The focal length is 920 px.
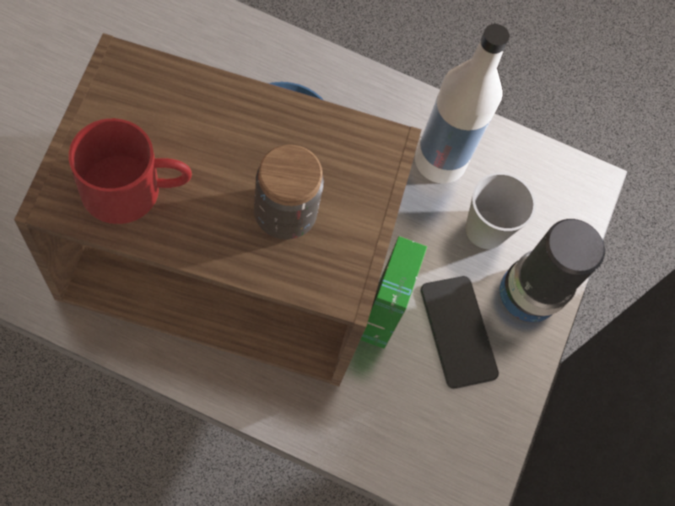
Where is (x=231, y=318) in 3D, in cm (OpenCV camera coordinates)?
(-13.7, 8.5, 118.8)

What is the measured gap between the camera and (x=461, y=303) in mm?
1237

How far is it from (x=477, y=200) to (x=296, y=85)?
304 millimetres

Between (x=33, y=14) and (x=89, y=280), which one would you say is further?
(x=33, y=14)

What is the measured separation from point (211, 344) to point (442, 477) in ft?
1.104

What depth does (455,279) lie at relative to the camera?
1249mm

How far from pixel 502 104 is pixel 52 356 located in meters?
1.237

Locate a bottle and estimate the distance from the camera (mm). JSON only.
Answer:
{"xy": [462, 110], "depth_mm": 1142}

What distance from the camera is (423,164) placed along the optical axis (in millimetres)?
1297

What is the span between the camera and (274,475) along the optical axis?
189.9cm

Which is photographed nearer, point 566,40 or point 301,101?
point 301,101

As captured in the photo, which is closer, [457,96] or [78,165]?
[78,165]

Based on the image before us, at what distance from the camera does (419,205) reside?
129.6 cm

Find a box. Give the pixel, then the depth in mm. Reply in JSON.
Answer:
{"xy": [393, 291], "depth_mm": 1067}

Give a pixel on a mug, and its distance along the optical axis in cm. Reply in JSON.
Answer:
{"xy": [116, 166], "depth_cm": 99.0}

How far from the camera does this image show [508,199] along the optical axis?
49.72 inches

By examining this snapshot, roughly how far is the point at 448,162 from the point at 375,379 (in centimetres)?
31.4

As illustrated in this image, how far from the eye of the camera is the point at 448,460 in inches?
45.70

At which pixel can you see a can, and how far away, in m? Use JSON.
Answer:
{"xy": [562, 261], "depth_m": 1.085}

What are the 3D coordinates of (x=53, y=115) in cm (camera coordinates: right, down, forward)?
(-39.8, -19.2, 128.7)

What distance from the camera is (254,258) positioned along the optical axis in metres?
0.971
